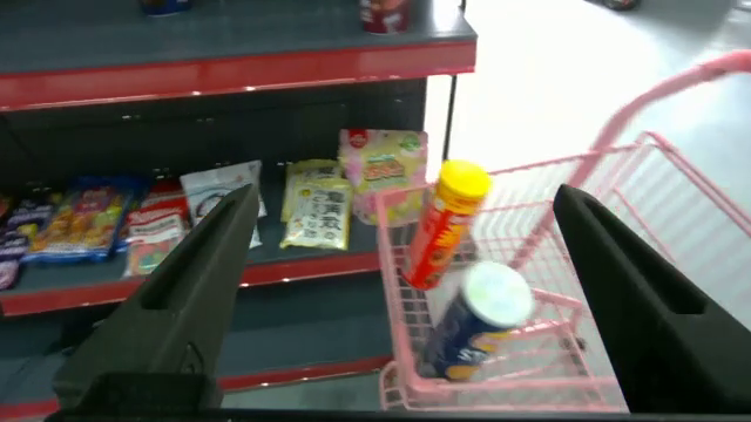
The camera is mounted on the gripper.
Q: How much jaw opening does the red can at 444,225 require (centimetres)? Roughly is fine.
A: 6 cm.
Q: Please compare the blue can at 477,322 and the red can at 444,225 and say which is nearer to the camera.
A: The blue can.
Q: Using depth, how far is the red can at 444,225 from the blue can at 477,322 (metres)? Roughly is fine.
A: 0.17 m.
